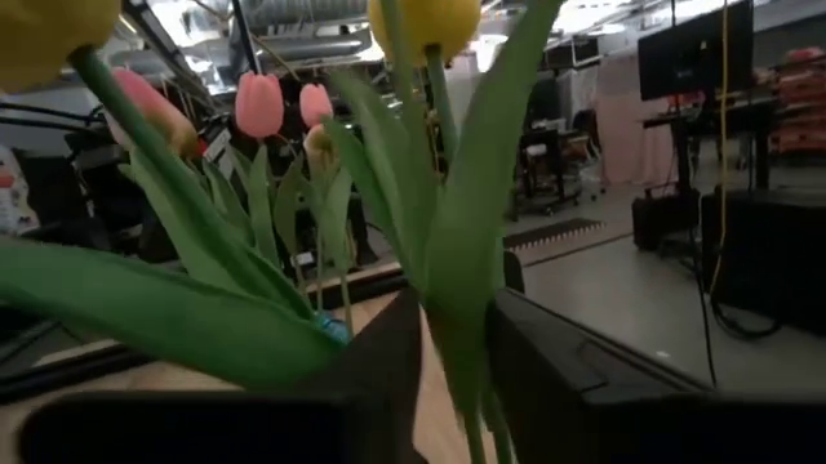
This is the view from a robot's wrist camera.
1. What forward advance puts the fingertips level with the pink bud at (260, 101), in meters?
Around 0.223 meters
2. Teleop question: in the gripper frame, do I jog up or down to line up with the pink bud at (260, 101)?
Up
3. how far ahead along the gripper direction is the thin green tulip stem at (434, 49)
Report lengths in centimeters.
Around 5.6 centimeters
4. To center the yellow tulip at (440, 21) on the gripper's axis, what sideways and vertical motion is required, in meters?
0.003 meters left; 0.073 meters up
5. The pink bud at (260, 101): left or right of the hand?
Left
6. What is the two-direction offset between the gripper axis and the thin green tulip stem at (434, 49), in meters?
0.005 meters left; 0.064 meters up
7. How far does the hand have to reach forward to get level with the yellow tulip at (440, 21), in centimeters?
Around 5.5 centimeters
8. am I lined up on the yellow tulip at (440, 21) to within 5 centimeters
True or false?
False
